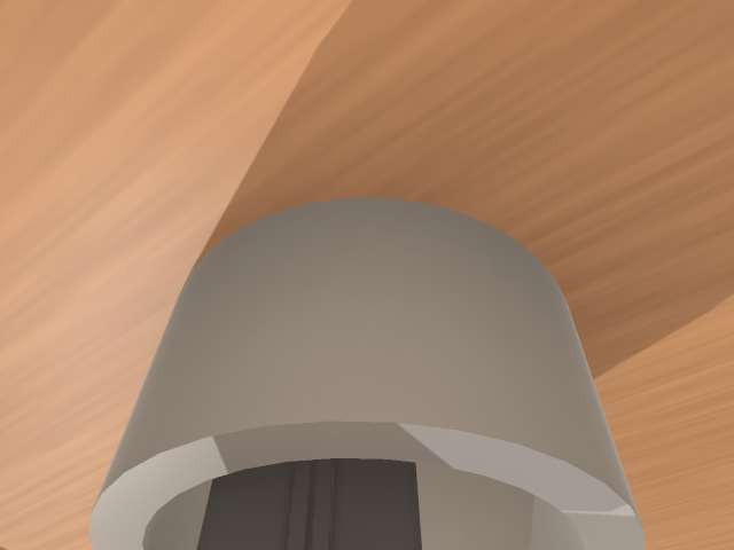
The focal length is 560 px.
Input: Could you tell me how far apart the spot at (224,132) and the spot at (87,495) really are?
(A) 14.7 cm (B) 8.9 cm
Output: A
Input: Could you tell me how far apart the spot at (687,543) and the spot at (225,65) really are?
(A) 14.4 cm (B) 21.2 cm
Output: B
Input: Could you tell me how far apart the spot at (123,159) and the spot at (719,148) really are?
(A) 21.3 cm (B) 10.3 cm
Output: B
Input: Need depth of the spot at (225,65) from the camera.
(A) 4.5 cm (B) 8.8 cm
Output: B
